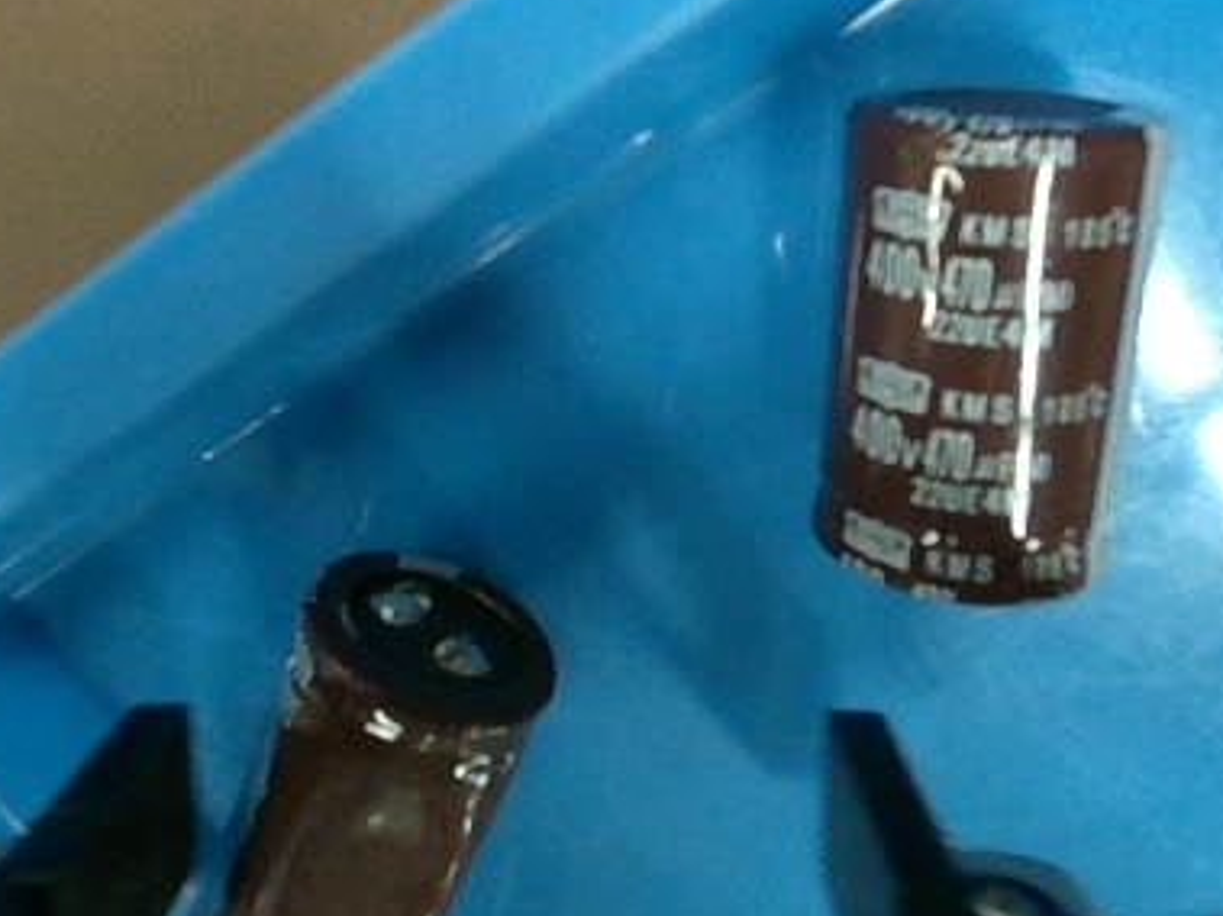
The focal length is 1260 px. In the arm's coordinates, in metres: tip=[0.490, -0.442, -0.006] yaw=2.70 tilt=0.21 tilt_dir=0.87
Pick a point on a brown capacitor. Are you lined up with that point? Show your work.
Brown capacitor: at (366, 843)
Spot straight below the gripper: (506, 795)
Error right in the picture ≈ -0.011 m
Error up in the picture ≈ 0.016 m (measured in the arm's xy plane; from this camera angle, the point appears below the landing spot)
Picture right, in the arm's axes = (cos(yaw), sin(yaw)) = (cos(2.70), sin(2.70)) = (-0.904, 0.427)
Picture up, in the arm's axes = (-sin(yaw), cos(yaw)) = (-0.427, -0.904)
Move = error right × picture right + error up × picture up = -0.011 × (-0.904, 0.427) + 0.016 × (-0.427, -0.904) = (0.003, -0.019) m
New position = tip + move = (0.490, -0.442) + (0.003, -0.019) = (0.493, -0.461) m
Distance to move = √(0.003² + (-0.019)²) = 0.019 m
Lined up (within 0.02 m)? 0.019 < 0.02, so yes
